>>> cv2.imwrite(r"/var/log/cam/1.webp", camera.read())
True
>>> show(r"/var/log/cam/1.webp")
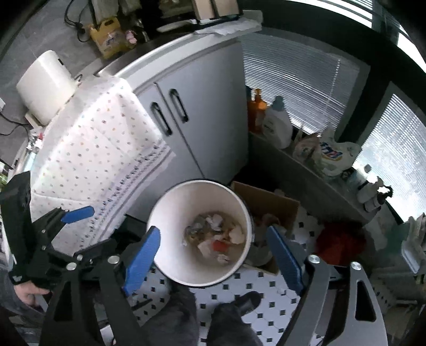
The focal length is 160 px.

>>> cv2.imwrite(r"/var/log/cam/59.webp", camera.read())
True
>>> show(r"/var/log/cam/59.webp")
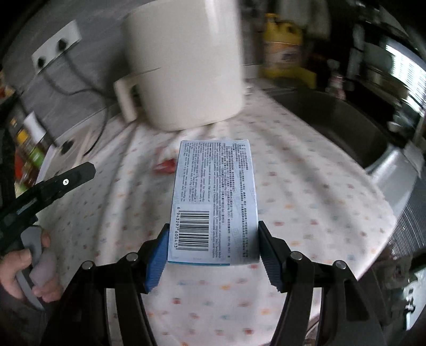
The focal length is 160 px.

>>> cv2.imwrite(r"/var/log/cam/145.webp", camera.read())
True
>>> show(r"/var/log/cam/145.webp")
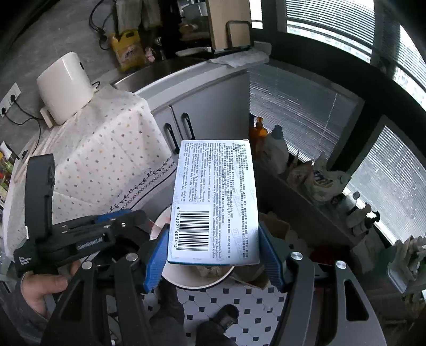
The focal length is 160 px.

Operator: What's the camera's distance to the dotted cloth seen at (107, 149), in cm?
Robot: 32.2 cm
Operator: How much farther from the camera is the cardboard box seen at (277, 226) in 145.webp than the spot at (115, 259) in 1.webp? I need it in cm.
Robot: 58.7 cm
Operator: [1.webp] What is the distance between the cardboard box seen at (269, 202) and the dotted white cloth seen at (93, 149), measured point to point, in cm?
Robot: 65.0 cm
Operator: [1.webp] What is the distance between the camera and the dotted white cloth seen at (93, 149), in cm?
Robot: 28.1 cm
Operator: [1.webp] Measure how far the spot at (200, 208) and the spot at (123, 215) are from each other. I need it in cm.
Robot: 26.0 cm
